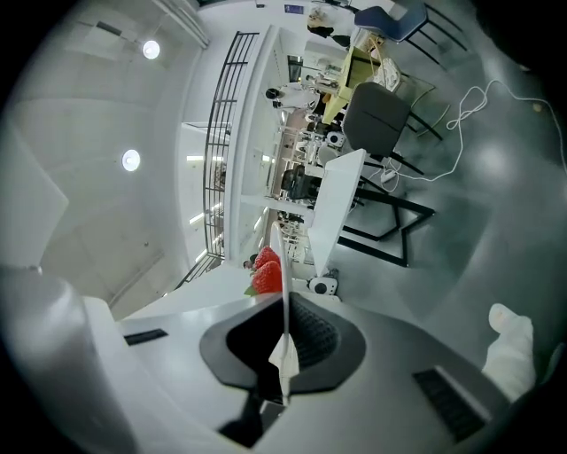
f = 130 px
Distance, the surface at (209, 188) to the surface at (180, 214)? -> The distance is about 1.89 metres.
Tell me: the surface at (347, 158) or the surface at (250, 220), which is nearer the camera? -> Looks like the surface at (347, 158).
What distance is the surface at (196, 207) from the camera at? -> 6.14 metres.
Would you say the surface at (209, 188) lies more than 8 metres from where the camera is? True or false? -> false
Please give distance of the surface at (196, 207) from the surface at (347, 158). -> The distance is about 7.45 metres.
